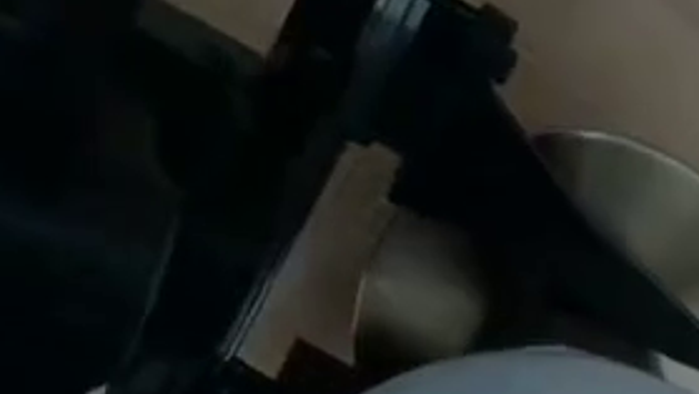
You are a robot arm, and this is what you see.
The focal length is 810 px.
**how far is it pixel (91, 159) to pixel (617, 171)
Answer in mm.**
132 mm

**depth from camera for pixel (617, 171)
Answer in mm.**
180 mm

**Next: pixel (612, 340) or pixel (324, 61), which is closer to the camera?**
Pixel (324, 61)

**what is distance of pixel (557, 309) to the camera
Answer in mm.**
171 mm

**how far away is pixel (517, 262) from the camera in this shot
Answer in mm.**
169 mm

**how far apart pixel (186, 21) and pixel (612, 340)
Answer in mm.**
107 mm

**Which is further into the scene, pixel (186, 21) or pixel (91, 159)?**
Pixel (186, 21)

